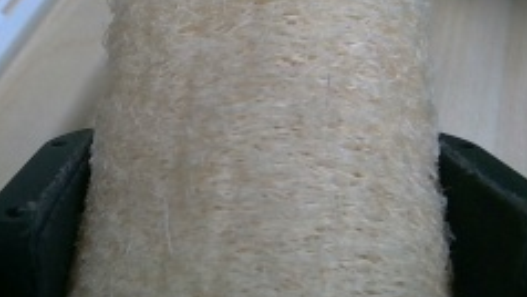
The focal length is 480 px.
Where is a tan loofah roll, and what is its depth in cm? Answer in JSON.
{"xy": [271, 154], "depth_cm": 5.5}
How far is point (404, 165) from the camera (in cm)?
6.0
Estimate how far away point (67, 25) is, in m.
0.171
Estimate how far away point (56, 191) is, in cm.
7.1
